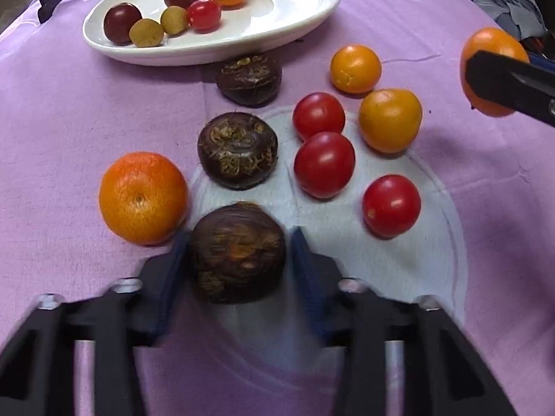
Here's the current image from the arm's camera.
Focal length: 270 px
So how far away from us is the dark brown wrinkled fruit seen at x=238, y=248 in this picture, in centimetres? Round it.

I'd estimate 10 cm.

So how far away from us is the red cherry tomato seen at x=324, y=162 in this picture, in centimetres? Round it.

I'd estimate 12 cm.

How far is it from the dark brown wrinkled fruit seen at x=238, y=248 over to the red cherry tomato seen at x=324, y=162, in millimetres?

That's roughly 54 mm.

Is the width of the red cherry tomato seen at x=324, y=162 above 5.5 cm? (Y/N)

N

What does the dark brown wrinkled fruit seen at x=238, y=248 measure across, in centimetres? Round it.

Something like 4 cm.

